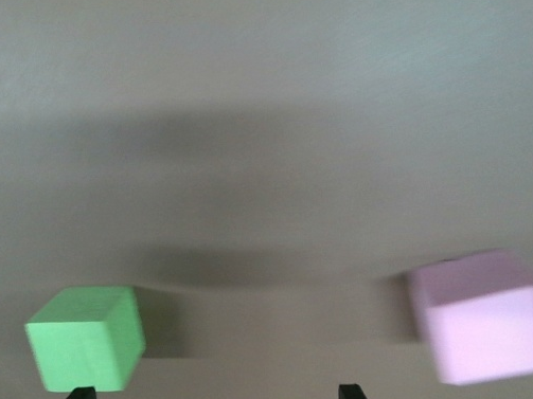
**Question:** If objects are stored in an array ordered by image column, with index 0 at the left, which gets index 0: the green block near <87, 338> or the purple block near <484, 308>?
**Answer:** the green block

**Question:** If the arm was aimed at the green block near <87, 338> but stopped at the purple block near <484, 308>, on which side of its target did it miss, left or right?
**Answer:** right

